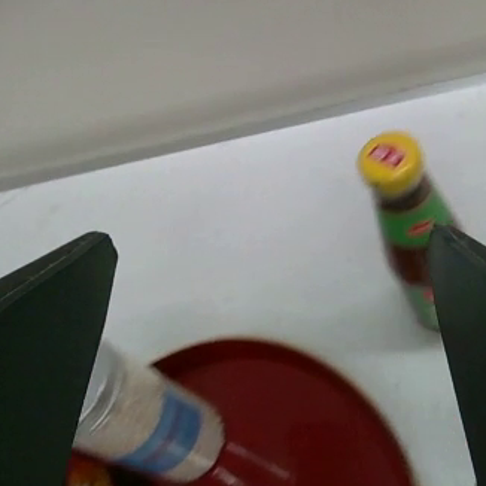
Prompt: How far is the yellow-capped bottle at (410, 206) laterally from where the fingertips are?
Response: 70 millimeters right.

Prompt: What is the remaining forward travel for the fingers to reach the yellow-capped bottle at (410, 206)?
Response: Approximately 101 millimeters.

